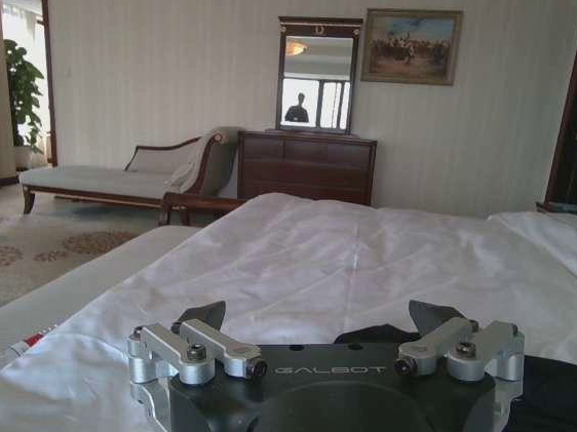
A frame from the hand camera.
Prompt: Report the depth difference of the spot at [158, 201] with respect to the spot at [410, 249]. I need it in meters.
Response: about 2.13 metres

Prompt: In this photo, does the spot at [323, 63] lie less than 1.5 metres from the point the shot was taken from?
Response: no

Prompt: Of the spot at [292, 160] and the spot at [251, 234], which sits deeper in the scene?
Response: the spot at [292, 160]

Prompt: Judge whether the spot at [194, 159] lies more than 2 metres away from the camera.
Response: yes

Prompt: How far is it from the spot at [504, 154] over to the spot at [323, 63] in meters?
Response: about 1.81 metres

Prompt: Please report the distance between the lens and the spot at [504, 154]. I need it in meters.
Response: about 3.55 metres

Prompt: Using depth, how far is the spot at [410, 249] from the spot at [292, 160] in meters?
Response: about 2.27 metres

